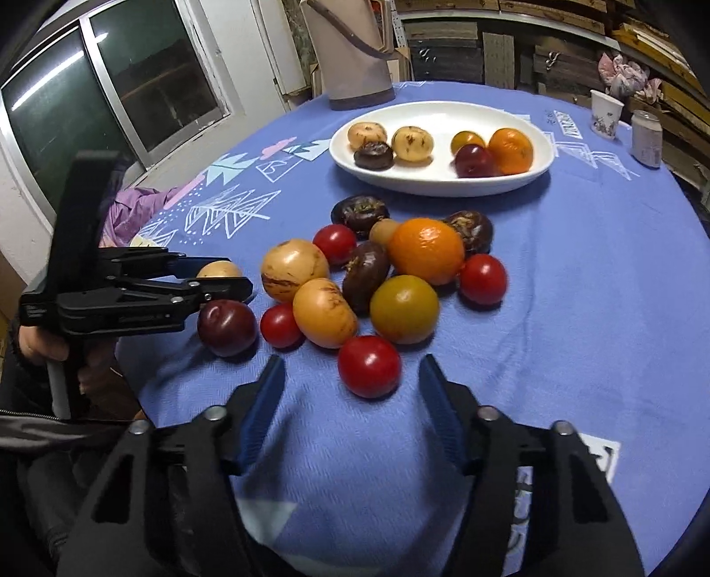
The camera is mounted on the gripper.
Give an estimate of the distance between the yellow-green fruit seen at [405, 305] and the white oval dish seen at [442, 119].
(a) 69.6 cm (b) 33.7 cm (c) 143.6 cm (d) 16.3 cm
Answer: (b)
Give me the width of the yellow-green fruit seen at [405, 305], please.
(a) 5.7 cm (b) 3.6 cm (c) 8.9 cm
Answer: (b)
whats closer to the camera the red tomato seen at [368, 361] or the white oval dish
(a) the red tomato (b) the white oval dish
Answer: (a)
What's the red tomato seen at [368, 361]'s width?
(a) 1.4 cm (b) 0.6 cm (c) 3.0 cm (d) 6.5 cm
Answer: (c)
